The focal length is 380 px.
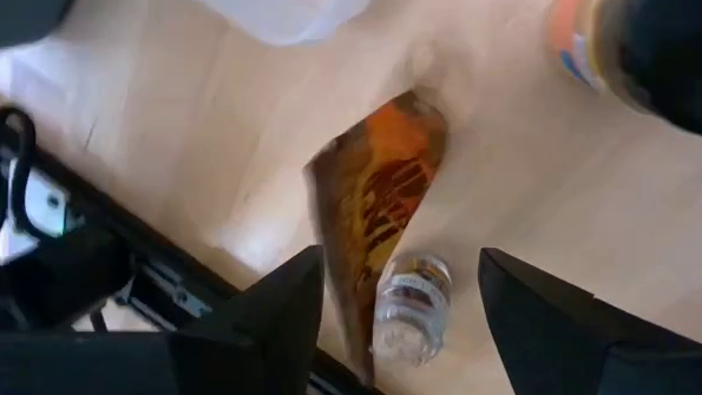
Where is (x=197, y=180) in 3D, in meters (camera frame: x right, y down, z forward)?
(-0.105, -0.011, 0.262)

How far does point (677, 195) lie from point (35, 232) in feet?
1.232

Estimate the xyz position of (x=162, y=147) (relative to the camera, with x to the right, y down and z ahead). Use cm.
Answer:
(-12.8, -3.4, 26.0)

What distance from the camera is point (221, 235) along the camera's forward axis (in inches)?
10.82

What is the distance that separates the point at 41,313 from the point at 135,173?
0.103m

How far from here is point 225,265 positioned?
285 mm

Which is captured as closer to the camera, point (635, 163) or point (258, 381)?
point (258, 381)

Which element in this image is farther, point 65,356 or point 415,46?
point 415,46

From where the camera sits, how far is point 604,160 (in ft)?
0.582

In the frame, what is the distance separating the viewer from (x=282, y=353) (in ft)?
0.228

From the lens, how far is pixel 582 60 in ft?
0.339

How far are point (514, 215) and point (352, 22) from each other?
13.0 centimetres

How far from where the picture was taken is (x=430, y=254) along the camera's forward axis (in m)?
0.227

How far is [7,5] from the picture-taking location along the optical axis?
203 millimetres

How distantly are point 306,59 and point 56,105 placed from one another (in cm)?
20.4

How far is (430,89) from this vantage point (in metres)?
0.190

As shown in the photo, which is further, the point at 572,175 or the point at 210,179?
the point at 210,179

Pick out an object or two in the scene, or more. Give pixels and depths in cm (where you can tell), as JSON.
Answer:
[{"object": "small clear bottle", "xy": [412, 309]}, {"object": "amber packet", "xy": [372, 223], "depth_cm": 13.6}]
